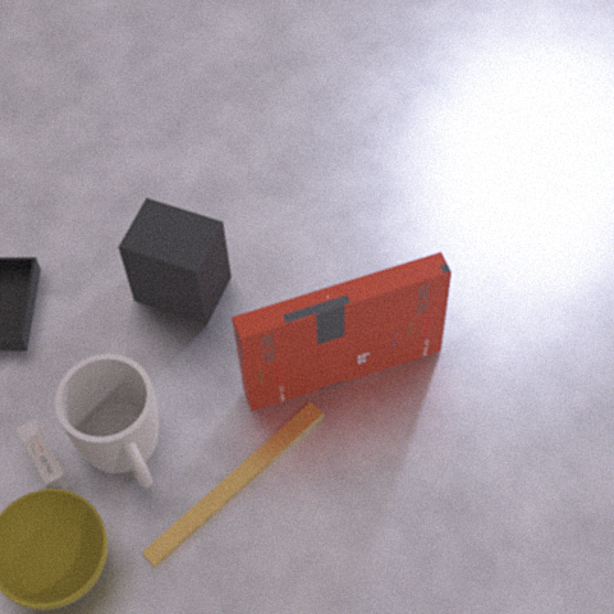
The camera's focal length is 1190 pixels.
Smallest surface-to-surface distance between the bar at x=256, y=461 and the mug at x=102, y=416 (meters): 0.037 meters
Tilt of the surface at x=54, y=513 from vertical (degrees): 36 deg
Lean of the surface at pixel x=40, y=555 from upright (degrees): 90 deg
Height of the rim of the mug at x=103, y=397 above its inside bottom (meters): 0.072 meters
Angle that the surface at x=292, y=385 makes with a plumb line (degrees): 0 deg
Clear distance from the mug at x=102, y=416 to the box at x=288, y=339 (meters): 0.076 meters
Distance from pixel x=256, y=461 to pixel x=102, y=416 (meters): 0.144 meters
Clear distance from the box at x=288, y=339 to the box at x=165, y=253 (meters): 0.077 meters
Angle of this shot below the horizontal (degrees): 59 deg
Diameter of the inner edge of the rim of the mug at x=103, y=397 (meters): 0.072 meters
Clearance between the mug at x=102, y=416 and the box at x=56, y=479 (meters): 0.018 meters
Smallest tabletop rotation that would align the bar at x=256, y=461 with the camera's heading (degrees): 48 deg
